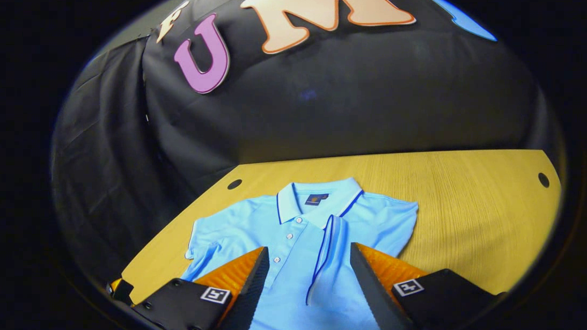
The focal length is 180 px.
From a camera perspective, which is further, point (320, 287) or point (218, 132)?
point (218, 132)

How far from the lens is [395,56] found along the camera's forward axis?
231mm

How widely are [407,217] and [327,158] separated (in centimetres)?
30.4

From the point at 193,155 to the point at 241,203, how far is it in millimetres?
445

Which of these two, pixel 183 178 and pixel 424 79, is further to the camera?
pixel 183 178

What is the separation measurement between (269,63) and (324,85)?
0.490 feet

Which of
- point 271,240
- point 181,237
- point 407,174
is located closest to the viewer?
point 271,240

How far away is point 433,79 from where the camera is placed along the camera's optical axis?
0.217 metres

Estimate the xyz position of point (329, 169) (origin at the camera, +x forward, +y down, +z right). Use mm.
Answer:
(416, 12, 87)

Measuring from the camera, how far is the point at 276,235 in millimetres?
261

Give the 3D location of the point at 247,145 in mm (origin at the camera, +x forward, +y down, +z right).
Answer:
(539, -71, -150)

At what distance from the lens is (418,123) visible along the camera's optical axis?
0.296 meters

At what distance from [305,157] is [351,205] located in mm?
260

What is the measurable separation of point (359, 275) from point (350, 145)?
361 millimetres

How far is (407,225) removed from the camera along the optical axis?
0.590 feet

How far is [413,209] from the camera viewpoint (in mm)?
200

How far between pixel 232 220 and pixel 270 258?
0.160 metres

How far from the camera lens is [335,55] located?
0.283 meters

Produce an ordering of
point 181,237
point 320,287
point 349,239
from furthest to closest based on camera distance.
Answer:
point 181,237, point 349,239, point 320,287

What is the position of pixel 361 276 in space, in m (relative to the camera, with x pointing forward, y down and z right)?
(0.093, 0.092, 0.048)

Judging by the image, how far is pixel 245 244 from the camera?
25.9cm

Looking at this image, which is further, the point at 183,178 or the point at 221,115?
the point at 183,178

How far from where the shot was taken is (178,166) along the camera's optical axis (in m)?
0.756
